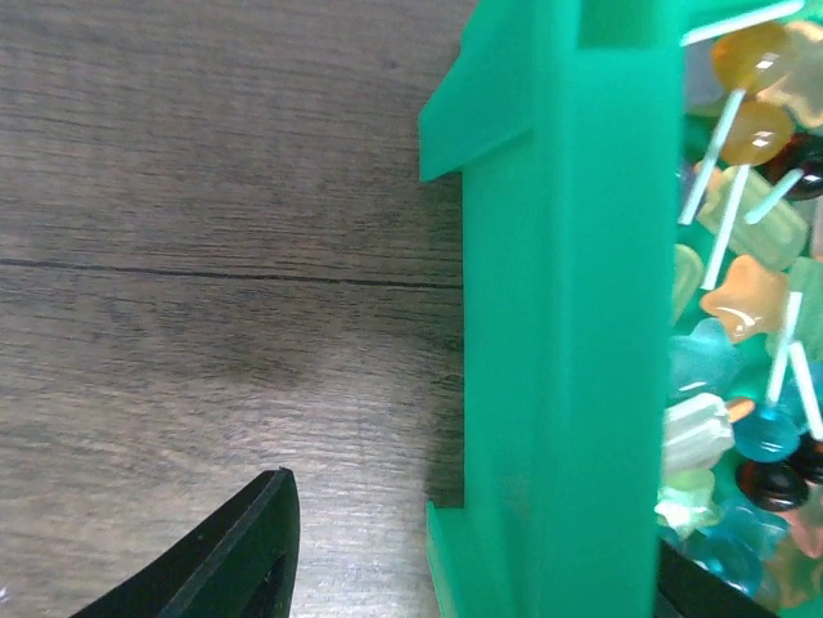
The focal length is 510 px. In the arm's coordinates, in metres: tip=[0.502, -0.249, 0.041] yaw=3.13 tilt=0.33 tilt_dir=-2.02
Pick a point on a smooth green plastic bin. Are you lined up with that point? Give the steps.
Smooth green plastic bin: at (556, 112)
Where the gripper would land: (403, 439)
Gap right in the image ≈ 0.004 m
Gap up in the image ≈ 0.058 m
Image right, in the arm's axes = (cos(yaw), sin(yaw)) = (cos(3.13), sin(3.13)) = (-1.000, 0.012)
Image up, in the arm's axes = (-sin(yaw), cos(yaw)) = (-0.012, -1.000)
Move = gap right * image right + gap up * image up = 0.004 * (-1.000, 0.012) + 0.058 * (-0.012, -1.000) = (-0.005, -0.058) m
Target = tip + move = (0.502, -0.249) + (-0.005, -0.058) = (0.497, -0.307) m
Distance to move = sqrt((-0.005)^2 + (-0.058)^2) = 0.058 m
Lined up (within 0.02 m)? 0.058 >= 0.02, so no
